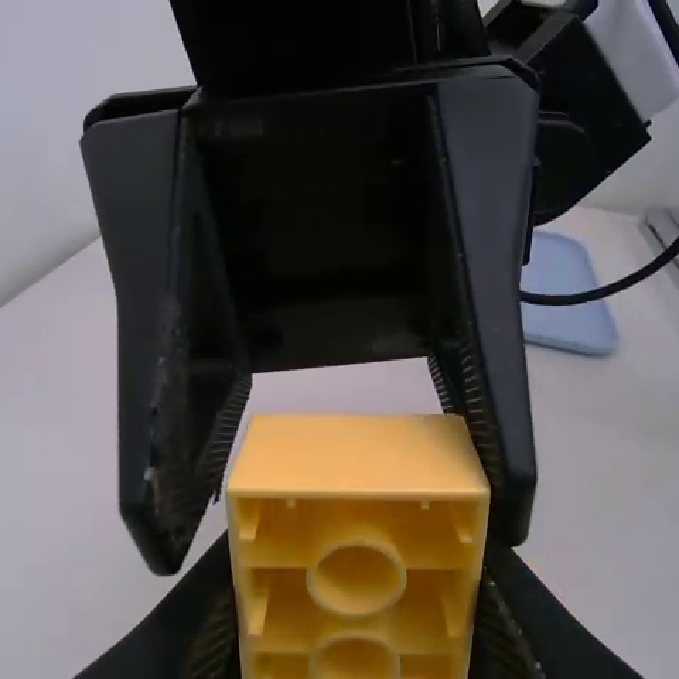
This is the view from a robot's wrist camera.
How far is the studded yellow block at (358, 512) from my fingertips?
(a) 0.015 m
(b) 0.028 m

b

